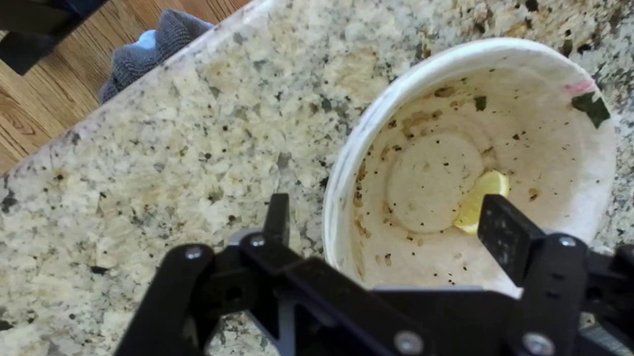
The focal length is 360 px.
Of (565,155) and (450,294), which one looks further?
(565,155)

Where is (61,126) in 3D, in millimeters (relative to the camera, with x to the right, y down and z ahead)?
(-753, -153, 1060)

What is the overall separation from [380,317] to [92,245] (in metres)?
0.244

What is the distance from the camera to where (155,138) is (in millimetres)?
239

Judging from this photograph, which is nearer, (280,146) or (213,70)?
(213,70)

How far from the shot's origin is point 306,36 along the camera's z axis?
242 millimetres

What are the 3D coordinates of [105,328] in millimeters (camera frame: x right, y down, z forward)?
(-160, 112, 272)

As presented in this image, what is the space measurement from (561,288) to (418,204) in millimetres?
208

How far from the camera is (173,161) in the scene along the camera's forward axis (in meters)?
0.246

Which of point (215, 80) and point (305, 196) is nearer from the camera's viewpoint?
point (215, 80)

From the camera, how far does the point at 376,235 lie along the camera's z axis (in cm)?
28.8

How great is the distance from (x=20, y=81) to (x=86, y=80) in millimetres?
161

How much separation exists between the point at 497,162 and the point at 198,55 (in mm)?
240

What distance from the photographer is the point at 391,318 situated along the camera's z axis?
2.94 inches

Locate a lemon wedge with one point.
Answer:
[479, 200]

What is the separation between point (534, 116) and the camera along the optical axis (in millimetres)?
262

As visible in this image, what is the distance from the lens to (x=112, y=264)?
0.258 metres

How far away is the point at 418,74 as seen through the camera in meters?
0.195
